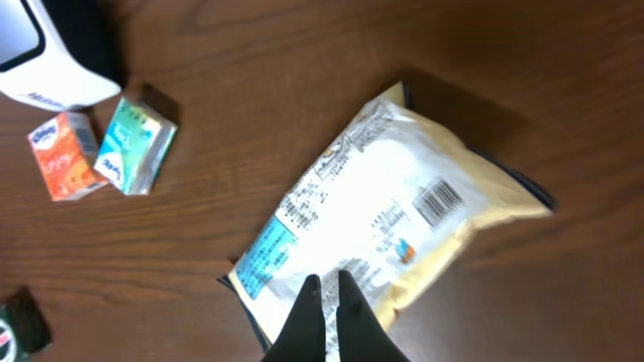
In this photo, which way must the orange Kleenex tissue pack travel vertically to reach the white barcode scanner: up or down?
up
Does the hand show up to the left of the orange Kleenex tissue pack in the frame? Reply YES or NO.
NO
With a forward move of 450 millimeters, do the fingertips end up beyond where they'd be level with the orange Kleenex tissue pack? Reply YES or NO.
YES
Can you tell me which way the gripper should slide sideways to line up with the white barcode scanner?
left
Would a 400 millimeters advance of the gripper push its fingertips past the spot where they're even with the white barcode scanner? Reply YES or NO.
YES
